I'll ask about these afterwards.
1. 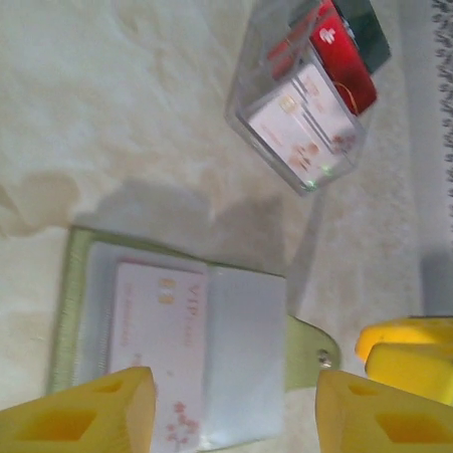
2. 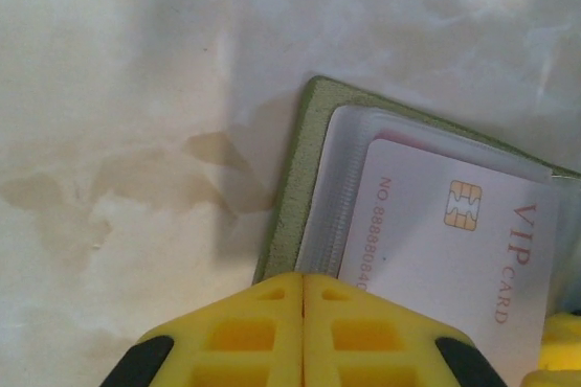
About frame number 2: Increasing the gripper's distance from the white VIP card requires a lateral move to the left.
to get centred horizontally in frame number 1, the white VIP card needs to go right.
